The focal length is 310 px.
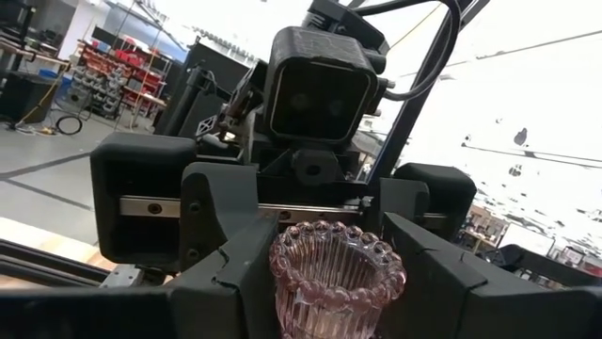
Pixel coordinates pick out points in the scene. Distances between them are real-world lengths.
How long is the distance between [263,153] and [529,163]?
4.053 m

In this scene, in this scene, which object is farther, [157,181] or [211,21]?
[211,21]

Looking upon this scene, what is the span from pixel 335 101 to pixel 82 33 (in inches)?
171.50

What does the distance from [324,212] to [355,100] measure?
57mm

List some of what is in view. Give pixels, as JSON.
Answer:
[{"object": "pink glass holder", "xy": [336, 282]}]

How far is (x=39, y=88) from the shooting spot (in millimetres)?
2651

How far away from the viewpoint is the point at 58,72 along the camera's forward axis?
3064 millimetres

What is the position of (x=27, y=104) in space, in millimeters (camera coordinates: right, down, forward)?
(-2344, -581, 2559)

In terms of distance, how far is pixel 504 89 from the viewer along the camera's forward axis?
11.410 feet

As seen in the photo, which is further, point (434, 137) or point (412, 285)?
point (434, 137)

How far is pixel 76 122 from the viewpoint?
130.89 inches

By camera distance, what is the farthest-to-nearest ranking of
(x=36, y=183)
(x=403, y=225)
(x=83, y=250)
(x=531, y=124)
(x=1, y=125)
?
1. (x=531, y=124)
2. (x=1, y=125)
3. (x=36, y=183)
4. (x=83, y=250)
5. (x=403, y=225)

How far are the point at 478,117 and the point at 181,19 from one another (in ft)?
12.262

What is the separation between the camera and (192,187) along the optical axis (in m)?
0.137

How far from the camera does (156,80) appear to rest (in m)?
3.687

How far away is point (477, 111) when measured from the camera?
12.042 feet

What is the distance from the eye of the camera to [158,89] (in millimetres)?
3704

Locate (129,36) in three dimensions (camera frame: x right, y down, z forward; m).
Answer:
(-2.029, -1.585, 3.510)
